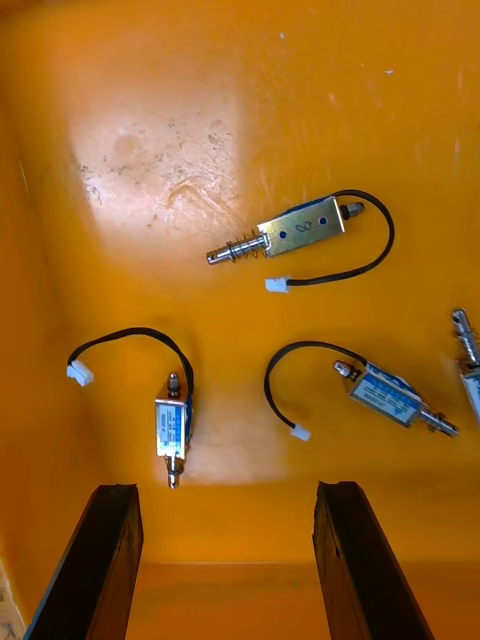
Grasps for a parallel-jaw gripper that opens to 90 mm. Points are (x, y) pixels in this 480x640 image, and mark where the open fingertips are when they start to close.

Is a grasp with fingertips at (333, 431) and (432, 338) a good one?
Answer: Yes

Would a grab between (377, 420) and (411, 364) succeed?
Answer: Yes

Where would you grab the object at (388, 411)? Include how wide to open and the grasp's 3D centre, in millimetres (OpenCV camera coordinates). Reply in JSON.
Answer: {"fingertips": [[365, 424], [417, 356]], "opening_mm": 38, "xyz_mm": [69, 35, 168]}

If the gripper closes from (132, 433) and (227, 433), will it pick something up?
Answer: Yes

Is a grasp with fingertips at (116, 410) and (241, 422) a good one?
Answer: Yes

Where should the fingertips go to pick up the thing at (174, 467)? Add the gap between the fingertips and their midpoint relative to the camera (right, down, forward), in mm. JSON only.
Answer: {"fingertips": [[138, 411], [219, 413]], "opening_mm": 39, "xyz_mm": [-24, 48, 184]}

